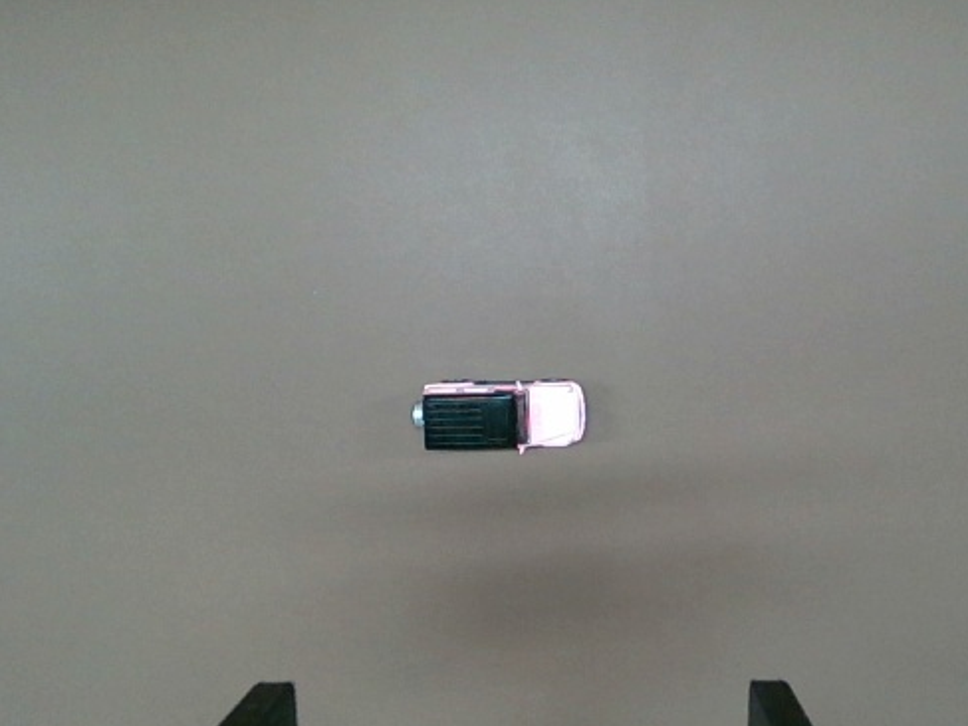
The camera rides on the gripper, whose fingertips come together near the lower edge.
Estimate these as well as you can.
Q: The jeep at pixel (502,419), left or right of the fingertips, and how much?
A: 1.7 in to the left
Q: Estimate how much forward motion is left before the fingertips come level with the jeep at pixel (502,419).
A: 16.5 in
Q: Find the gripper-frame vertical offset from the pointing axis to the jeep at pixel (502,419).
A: 0.5 in up
